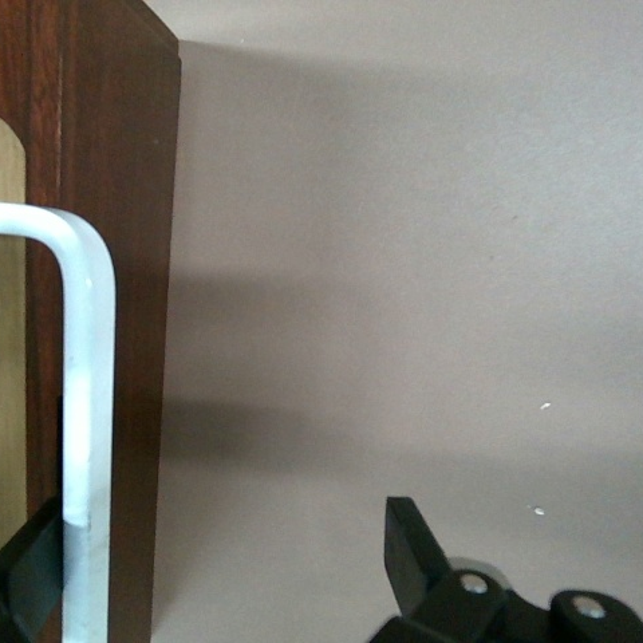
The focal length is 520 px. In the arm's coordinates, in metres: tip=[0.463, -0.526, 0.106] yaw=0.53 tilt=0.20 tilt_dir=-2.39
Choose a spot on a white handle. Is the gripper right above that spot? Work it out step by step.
White handle: pixel (89, 415)
Going straight down, the gripper lands at: (290, 412)
Offset right in the picture ≈ -0.026 m
Offset up in the picture ≈ 0.045 m
Picture right, in the arm's axes = (cos(yaw), sin(yaw)) = (cos(0.53), sin(0.53)) = (0.863, 0.506)
Picture up, in the arm's axes = (-sin(yaw), cos(yaw)) = (-0.506, 0.863)
Move = offset right × picture right + offset up × picture up = -0.026 × (0.863, 0.506) + 0.045 × (-0.506, 0.863) = (-0.045, 0.026) m
Goal = tip + move = (0.463, -0.526) + (-0.045, 0.026) = (0.418, -0.500) m
Length of the move = √((-0.045)² + 0.026²) = 0.052 m
Lined up (within 0.02 m)? 0.052 ≥ 0.02, so no
